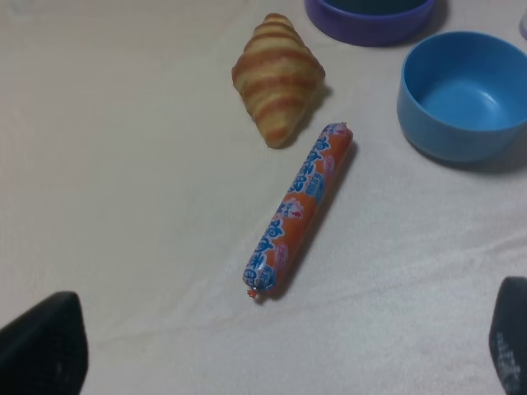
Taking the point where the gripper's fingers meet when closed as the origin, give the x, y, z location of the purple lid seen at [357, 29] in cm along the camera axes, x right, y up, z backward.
(8.6, 20.0, -37.4)
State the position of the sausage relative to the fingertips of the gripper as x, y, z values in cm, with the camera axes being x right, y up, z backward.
(0.0, -1.3, -23.8)
